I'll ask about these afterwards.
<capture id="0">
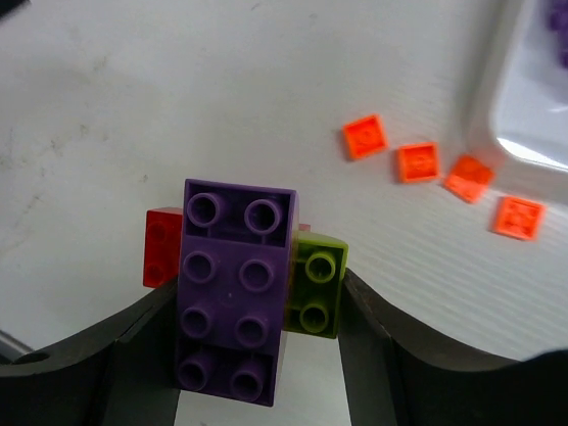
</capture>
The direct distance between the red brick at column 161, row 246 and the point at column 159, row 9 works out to 12.6 centimetres.
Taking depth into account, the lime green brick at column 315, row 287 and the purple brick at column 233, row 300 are 3.0 centimetres apart.
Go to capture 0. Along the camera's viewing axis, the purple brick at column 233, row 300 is 10.9 centimetres out.
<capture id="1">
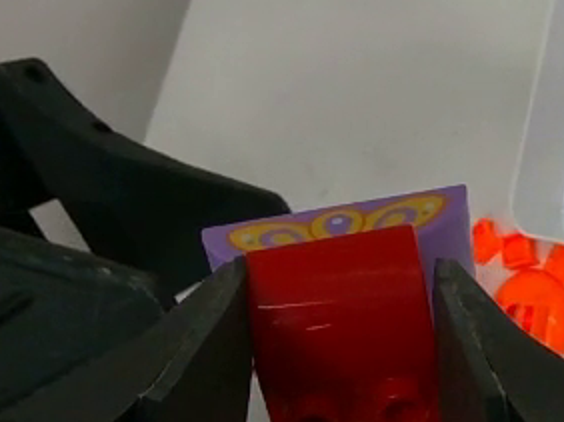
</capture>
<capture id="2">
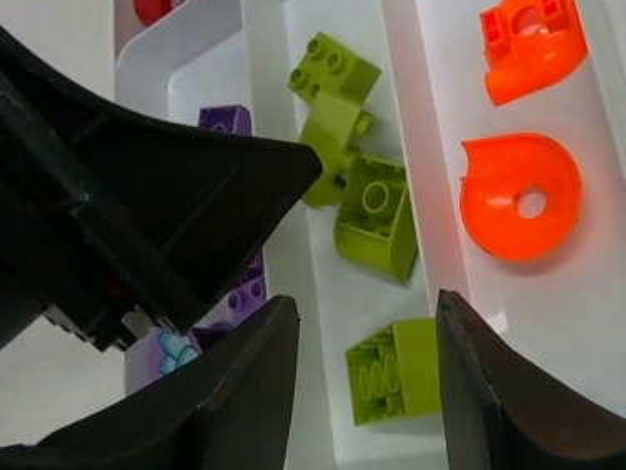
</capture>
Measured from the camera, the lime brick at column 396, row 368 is 23.0 centimetres away.
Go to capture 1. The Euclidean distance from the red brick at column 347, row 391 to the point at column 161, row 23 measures 69.4 centimetres.
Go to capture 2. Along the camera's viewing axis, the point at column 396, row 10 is 28.4 centimetres out.
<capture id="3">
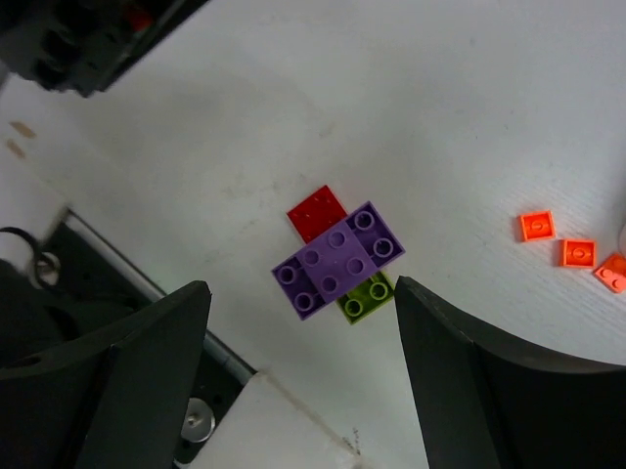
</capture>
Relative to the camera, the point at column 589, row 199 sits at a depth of 21.6 centimetres.
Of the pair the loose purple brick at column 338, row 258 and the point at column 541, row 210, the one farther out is the point at column 541, row 210.
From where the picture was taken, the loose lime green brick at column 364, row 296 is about 20.7 centimetres away.
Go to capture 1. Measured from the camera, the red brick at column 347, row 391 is 14.1 centimetres away.
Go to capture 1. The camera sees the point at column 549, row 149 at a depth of 33.8 centimetres.
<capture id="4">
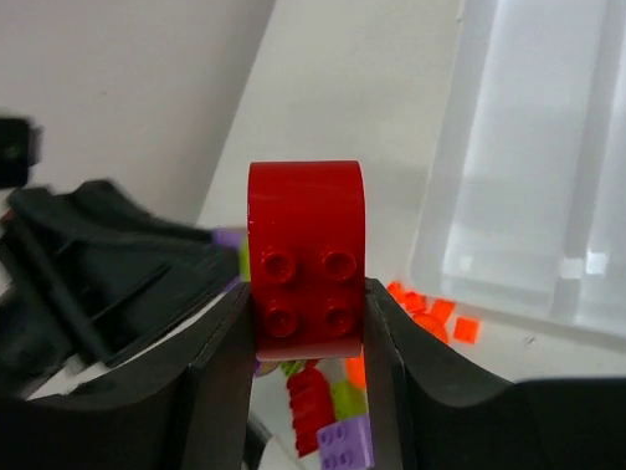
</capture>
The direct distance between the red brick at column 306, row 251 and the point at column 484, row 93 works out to 29.5 centimetres.
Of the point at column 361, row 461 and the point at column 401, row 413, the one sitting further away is the point at column 361, row 461.
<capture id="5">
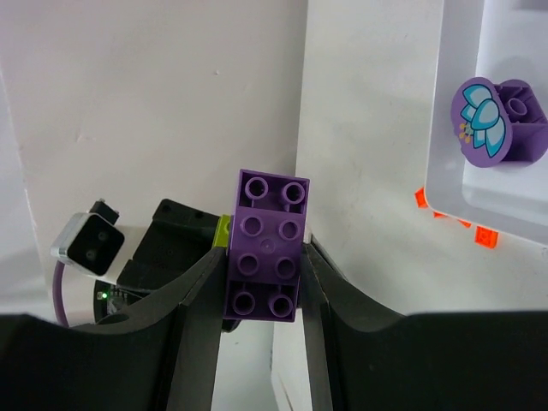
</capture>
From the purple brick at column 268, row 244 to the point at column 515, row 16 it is 23.4 centimetres.
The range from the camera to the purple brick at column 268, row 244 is 14.1 centimetres.
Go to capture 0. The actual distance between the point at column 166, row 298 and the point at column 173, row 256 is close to 3.6 centimetres.
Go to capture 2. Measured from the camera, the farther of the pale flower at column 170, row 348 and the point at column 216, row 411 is the pale flower at column 170, row 348.
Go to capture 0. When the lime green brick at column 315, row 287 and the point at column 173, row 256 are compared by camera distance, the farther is the point at column 173, row 256.
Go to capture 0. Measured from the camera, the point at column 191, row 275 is 10.9 centimetres away.
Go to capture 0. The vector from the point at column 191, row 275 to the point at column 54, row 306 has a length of 15.3 centimetres.
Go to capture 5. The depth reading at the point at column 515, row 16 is 22.5 centimetres.
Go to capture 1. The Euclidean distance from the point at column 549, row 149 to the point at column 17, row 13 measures 53.8 centimetres.
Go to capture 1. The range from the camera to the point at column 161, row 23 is 78.7 centimetres.
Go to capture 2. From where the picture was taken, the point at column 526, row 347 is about 24.0 centimetres away.
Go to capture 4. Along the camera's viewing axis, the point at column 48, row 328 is 24.6 centimetres out.
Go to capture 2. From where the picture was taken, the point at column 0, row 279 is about 19.0 centimetres away.
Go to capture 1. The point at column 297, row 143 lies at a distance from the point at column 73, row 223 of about 27.0 centimetres.
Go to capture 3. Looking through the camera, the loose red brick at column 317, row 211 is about 23.7 centimetres away.
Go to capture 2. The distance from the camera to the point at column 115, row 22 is 40.4 centimetres.
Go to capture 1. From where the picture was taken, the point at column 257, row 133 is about 57.8 centimetres away.
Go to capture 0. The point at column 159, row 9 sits 20.2 centimetres from the camera.
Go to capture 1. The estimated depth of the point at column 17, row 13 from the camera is 71.9 centimetres.
